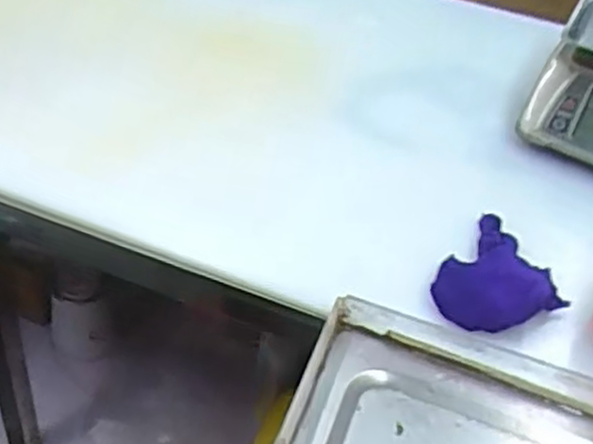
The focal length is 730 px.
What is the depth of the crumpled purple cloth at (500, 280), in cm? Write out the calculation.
Opposite edges: (482, 215), (568, 306)
Physical size: about 12.8 cm
Apparent size = sqrt((568 - 482)^2 + (306 - 215)^2) = 125 px
Distance = focal length * physical size / apparent size = 730 * 12.8 / 125 = 74.8 cm
